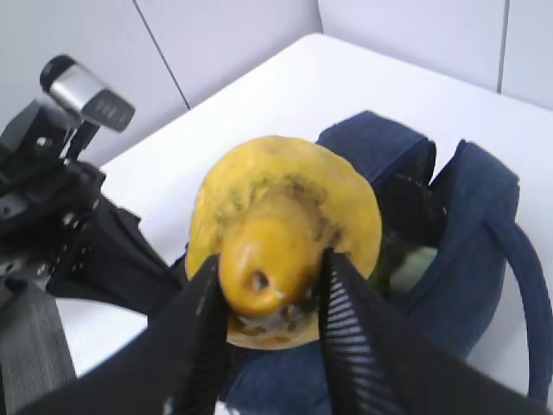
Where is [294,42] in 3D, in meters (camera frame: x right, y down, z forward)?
(0.033, -0.314, 0.897)

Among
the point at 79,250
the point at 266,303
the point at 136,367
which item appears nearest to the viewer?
the point at 136,367

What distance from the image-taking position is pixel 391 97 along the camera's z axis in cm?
65.5

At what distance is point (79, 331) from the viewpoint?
514mm

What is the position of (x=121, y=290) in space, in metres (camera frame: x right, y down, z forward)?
(-0.092, 0.058, 0.250)

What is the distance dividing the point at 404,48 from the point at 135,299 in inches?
24.59

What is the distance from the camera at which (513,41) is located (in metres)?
0.535

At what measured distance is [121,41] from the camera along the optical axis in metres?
0.720

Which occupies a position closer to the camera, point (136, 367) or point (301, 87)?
point (136, 367)

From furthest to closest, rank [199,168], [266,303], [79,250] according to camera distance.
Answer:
[199,168] > [79,250] > [266,303]

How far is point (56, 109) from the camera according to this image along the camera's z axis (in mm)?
254

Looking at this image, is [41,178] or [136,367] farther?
[41,178]

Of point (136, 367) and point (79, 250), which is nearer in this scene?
point (136, 367)

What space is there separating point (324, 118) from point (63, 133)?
466mm

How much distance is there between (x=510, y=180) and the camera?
26.3 centimetres

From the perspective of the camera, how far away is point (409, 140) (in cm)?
28.4

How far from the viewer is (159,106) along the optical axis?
0.811 metres

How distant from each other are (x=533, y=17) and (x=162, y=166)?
57.1 cm

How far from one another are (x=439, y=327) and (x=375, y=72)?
558 mm

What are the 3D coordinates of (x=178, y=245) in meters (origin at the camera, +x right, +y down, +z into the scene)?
(-0.135, 0.073, 0.572)

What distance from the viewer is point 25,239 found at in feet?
0.785

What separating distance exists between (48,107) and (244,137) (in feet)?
1.523

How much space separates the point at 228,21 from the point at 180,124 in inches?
8.44
